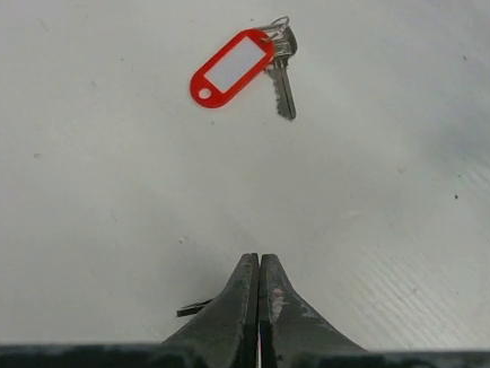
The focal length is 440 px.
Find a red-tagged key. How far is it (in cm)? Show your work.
Position in the image: (245, 55)
Endpoints: (196, 101), (266, 36)
Size in pixels = √((266 - 196)² + (101 - 36)²) = 96 px
Real size ≈ 4.7 cm
Distance from the camera = focal length × real size / size in pixels = 440 × 4.7 / 96 = 21.5 cm
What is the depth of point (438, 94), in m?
0.214
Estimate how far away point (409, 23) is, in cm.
22.4
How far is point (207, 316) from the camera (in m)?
0.093
